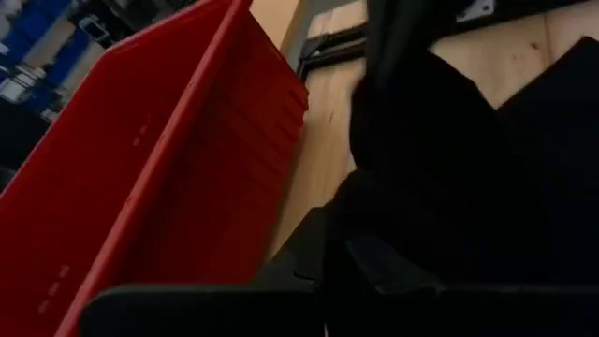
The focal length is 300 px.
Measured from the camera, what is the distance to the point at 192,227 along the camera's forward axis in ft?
1.07

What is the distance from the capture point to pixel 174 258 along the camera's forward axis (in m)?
0.31

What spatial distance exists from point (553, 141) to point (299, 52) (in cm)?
49.7

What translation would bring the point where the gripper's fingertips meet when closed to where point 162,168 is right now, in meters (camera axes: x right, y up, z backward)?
(-0.141, 0.021, -0.175)

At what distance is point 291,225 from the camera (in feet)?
1.54

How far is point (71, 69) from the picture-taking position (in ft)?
14.22

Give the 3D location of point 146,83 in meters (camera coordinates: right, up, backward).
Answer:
(-0.327, 0.185, -0.635)

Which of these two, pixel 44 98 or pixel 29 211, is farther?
pixel 44 98

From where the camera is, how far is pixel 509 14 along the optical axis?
438mm

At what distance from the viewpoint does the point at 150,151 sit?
0.67 metres

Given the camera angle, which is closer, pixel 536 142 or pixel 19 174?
pixel 536 142

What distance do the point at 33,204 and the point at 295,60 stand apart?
561 millimetres

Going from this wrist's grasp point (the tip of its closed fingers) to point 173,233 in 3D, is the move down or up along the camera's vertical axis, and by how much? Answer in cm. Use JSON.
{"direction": "down", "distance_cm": 4.4}

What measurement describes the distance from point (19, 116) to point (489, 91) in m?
5.07

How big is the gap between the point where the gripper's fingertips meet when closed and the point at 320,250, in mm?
36

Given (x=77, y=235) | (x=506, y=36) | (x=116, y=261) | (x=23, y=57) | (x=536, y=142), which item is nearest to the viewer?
(x=116, y=261)

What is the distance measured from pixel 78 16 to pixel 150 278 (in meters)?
3.86

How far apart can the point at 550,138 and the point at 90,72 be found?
76.6cm

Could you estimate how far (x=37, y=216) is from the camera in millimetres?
523

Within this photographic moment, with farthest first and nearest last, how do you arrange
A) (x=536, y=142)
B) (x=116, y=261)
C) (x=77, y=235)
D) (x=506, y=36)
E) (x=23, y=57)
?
(x=23, y=57)
(x=77, y=235)
(x=506, y=36)
(x=536, y=142)
(x=116, y=261)

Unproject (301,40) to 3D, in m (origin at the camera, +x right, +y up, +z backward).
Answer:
(0.001, 0.299, -0.693)

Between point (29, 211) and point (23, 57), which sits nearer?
point (29, 211)

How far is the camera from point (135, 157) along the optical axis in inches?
25.68

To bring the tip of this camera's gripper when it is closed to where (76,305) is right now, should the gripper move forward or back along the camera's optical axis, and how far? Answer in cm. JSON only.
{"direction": "forward", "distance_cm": 12.4}

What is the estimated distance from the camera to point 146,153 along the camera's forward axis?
2.193 feet

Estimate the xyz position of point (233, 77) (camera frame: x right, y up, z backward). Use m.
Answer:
(-0.084, 0.116, -0.373)

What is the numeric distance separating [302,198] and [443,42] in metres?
0.34
